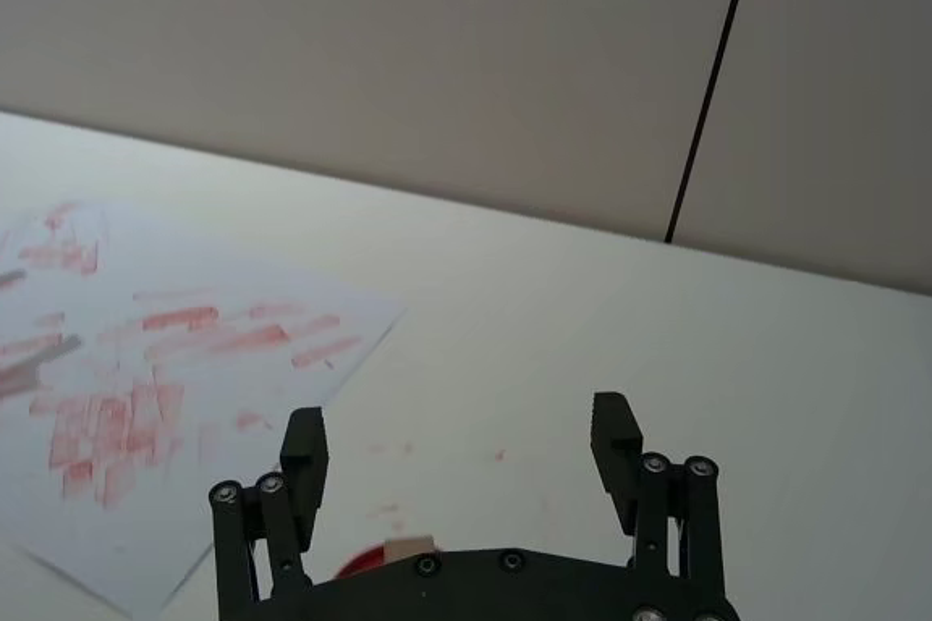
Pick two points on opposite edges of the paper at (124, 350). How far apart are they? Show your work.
True span ≈ 20.8 cm
Endpoints: (3, 529), (199, 242)
Span in pixels = sqrt((199 - 3)^2 + (529 - 242)^2) = 348 px
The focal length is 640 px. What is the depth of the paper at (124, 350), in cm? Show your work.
Distance from the camera = focal length * true span / span in pixels = 640 * 20.8 / 348 = 38.3 cm
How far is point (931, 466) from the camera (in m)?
0.333
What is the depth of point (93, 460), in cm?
30.9
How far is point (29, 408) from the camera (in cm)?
33.0
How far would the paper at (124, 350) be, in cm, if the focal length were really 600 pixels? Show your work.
Distance from the camera = focal length * true span / span in pixels = 600 * 20.8 / 348 = 35.9 cm
